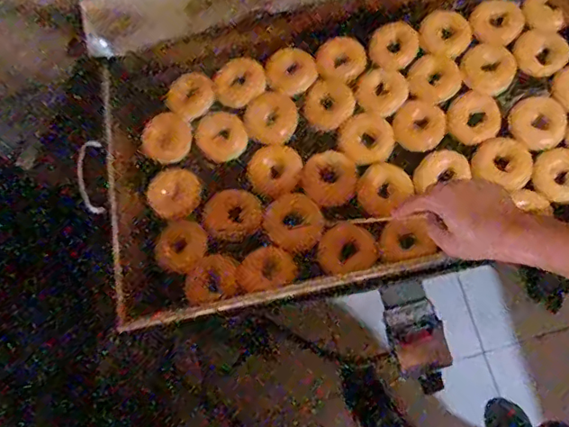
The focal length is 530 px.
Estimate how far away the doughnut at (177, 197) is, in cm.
89.8
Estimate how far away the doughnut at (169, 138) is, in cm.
92.7
